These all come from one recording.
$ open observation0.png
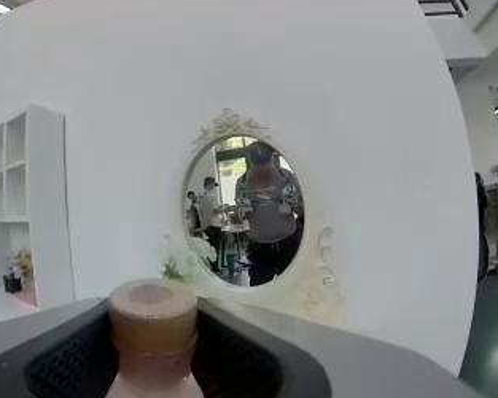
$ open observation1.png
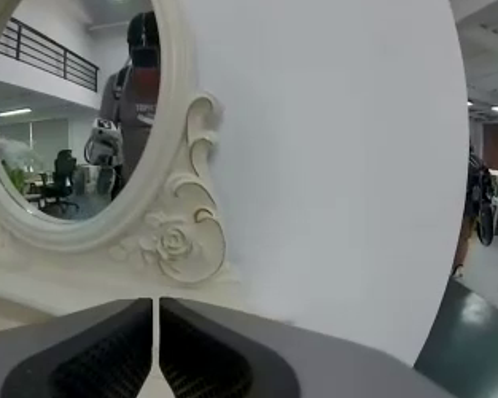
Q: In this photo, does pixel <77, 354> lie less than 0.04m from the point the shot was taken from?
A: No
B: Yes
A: A
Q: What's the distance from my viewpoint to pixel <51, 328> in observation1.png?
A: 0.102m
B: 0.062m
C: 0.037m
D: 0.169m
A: B
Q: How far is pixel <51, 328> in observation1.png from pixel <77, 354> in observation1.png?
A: 0.020m
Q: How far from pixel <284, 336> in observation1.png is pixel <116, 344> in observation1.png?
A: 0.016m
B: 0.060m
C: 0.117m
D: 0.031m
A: B
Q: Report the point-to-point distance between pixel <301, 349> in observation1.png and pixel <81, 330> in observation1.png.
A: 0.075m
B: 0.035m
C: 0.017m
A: A
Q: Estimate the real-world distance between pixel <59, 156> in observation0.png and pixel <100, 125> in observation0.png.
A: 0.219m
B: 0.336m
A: B
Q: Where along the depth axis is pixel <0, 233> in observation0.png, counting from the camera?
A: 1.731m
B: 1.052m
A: B
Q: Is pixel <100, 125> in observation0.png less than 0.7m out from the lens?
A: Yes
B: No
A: B
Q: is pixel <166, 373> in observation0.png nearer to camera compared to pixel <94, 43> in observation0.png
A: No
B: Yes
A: B
